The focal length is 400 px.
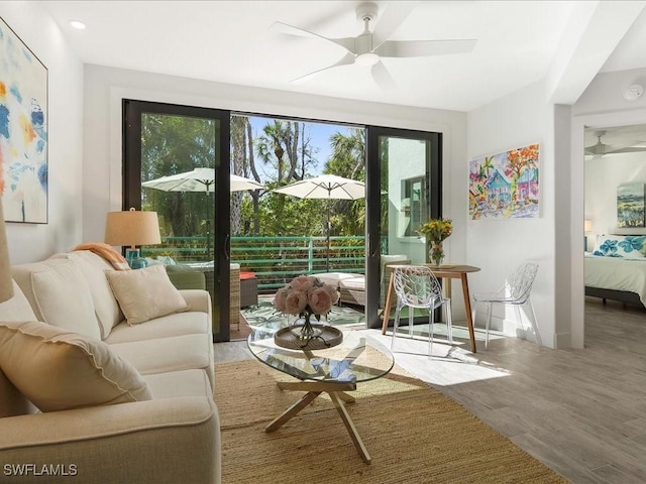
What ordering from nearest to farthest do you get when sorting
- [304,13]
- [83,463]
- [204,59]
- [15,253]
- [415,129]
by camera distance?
1. [83,463]
2. [15,253]
3. [304,13]
4. [204,59]
5. [415,129]

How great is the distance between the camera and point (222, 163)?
3766mm

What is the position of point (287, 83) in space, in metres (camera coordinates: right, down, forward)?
(-0.34, -1.50, 3.73)

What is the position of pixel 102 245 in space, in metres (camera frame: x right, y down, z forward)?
(-1.56, 0.02, 2.79)

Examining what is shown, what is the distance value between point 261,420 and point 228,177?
232 cm

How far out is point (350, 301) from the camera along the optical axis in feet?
18.1

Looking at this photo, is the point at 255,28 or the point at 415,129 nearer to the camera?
the point at 255,28

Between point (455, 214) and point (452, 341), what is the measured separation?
1619 mm

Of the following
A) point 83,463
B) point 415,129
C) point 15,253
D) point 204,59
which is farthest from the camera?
point 415,129

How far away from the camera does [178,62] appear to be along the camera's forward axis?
10.9 feet

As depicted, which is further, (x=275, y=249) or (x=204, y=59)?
(x=275, y=249)

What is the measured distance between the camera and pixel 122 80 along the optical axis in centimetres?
348

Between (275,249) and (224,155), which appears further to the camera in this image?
(275,249)

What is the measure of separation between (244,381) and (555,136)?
3387mm

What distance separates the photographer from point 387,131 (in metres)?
4.42

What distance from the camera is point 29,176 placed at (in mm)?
2229

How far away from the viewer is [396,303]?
14.6 ft

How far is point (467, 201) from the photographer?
4746mm

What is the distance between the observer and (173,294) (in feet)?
8.87

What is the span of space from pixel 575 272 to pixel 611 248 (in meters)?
3.83

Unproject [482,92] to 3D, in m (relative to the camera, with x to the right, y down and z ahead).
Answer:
(1.65, -1.55, 4.08)

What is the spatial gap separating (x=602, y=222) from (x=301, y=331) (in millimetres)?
7272

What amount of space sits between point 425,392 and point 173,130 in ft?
9.99
